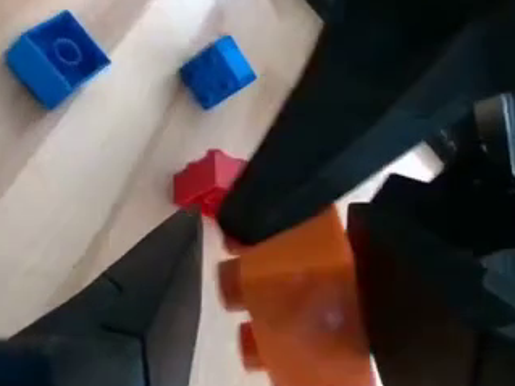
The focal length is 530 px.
the blue block at (x=55, y=57) width:
3.6 centimetres
lens-to-red block at (x=202, y=183) distance:
26.0 centimetres
